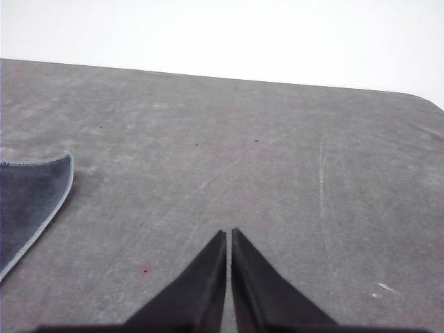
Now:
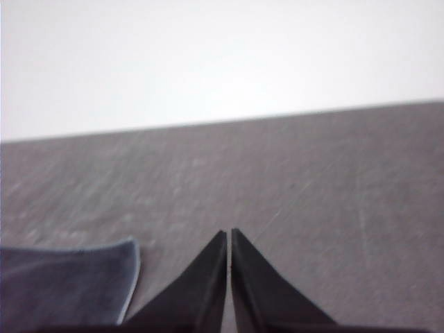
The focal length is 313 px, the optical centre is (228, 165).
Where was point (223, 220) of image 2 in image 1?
[177, 160]
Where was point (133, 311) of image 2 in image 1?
[56, 228]
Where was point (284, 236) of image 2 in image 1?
[240, 181]
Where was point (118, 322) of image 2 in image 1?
[35, 237]
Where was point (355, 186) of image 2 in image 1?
[318, 148]
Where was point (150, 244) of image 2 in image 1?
[89, 170]
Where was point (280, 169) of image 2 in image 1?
[245, 124]
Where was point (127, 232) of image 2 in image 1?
[64, 155]
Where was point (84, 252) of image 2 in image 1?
[8, 166]
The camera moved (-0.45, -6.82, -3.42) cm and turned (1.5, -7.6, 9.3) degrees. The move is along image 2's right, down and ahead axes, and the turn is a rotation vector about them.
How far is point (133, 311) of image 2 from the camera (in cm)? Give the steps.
Match in image 1: (56, 228)
Lens distortion: small
With the camera's turn undone = (56, 228) rotated by (-1.5, 7.6, -9.3) degrees = (118, 255)
Shift in y = 255 − 311 = -56 px
Pixels from centre = 255 − 165 = 90 px
Depth = (focal length × move down − pixels from centre × move ahead) ÷ shift = (313 × (-6.82) − 90 × (-3.42)) ÷ (-56) = (-2134.66 − (-307.8)) ÷ (-56) = -1826.86 ÷ (-56) = 32.6 cm
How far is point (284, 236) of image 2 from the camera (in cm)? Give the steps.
Match in image 1: (240, 181)
Lens distortion: small
With the camera's turn undone = (240, 181) rotated by (-1.5, 7.6, -9.3) degrees = (285, 184)
Shift in y = 184 − 236 = -52 px
Pixels from centre = 184 − 165 = 19 px
Depth = (focal length × move down − pixels from centre × move ahead) ÷ shift = (313 × (-6.82) − 19 × (-3.42)) ÷ (-52) = (-2134.66 − (-64.98)) ÷ (-52) = -2069.68 ÷ (-52) = 39.8 cm
